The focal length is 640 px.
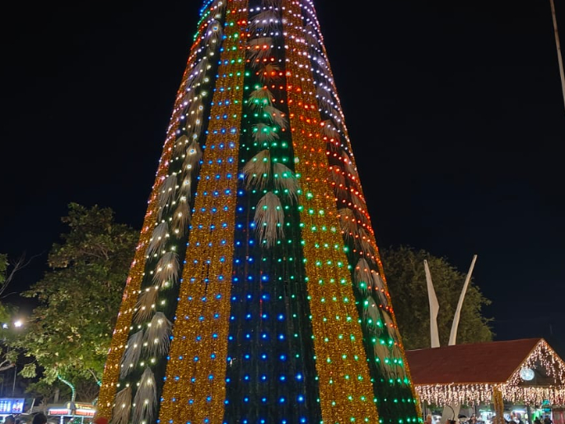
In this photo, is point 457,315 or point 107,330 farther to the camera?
point 457,315

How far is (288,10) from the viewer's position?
470 inches

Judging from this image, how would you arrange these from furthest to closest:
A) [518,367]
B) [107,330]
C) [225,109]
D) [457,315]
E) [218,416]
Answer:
1. [457,315]
2. [107,330]
3. [518,367]
4. [225,109]
5. [218,416]

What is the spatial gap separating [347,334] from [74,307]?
48.0ft

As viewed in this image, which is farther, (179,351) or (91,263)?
(91,263)

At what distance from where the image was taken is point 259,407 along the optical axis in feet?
30.0

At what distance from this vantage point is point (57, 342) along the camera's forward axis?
2239cm

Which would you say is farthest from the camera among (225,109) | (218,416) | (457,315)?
(457,315)

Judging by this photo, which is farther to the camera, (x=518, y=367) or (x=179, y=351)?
(x=518, y=367)

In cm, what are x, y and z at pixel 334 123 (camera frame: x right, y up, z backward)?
(96, 165, -1179)

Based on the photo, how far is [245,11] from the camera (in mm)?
11970

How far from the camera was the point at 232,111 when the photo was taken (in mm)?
11118

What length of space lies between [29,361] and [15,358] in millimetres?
28229

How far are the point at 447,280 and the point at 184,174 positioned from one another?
35233 mm

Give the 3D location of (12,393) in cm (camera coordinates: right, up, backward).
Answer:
(-2341, -1556, -5597)

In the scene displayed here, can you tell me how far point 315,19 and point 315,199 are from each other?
14.1 ft

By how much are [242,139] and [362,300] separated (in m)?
3.31

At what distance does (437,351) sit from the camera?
68.2 feet

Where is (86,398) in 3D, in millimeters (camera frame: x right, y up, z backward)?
(-13226, -12425, -43837)

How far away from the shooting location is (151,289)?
10.5 meters

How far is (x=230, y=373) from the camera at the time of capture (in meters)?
9.37

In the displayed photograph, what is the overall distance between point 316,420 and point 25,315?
2440 centimetres

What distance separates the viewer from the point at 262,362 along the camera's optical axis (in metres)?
9.38
